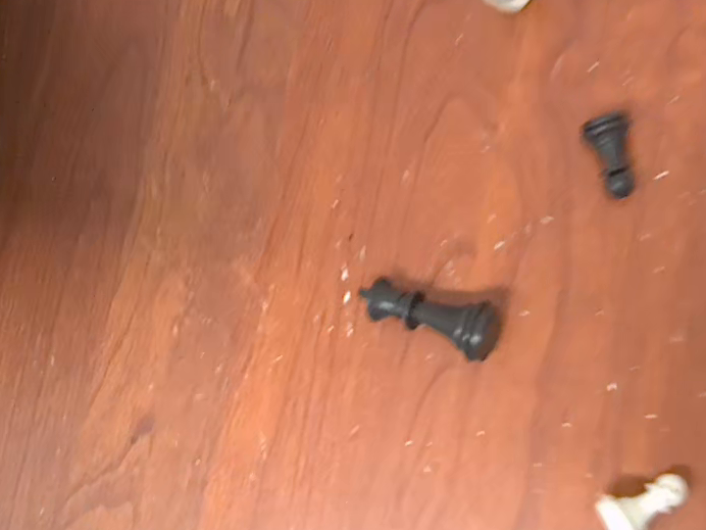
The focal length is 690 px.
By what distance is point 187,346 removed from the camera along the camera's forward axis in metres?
0.26

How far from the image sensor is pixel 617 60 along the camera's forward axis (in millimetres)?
210

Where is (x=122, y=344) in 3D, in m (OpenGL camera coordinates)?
(-0.082, -0.028, -0.274)

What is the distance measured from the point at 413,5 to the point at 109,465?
18.9 centimetres

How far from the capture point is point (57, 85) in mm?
313

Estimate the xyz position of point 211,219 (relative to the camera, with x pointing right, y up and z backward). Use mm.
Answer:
(-49, 16, -268)

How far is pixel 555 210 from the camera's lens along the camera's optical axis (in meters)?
0.21

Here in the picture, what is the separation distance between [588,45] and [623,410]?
11.0 centimetres

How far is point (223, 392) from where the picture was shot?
25.2 centimetres

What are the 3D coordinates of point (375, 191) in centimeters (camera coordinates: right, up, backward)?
(0.9, 2.4, -24.0)

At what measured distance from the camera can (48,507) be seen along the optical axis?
0.905ft

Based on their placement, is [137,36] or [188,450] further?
[137,36]

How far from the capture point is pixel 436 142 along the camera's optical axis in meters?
0.23

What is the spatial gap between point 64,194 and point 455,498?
19.3cm

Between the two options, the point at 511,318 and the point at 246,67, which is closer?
the point at 511,318

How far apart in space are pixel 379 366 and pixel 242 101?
110 mm

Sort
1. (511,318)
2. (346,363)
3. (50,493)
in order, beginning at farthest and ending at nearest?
(50,493)
(346,363)
(511,318)

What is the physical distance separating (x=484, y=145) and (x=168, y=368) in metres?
0.14

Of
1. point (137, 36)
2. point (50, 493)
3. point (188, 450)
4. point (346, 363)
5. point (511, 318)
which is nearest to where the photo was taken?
point (511, 318)

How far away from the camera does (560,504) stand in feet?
0.63

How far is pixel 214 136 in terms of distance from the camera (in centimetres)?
27.4

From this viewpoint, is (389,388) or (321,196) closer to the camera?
(389,388)
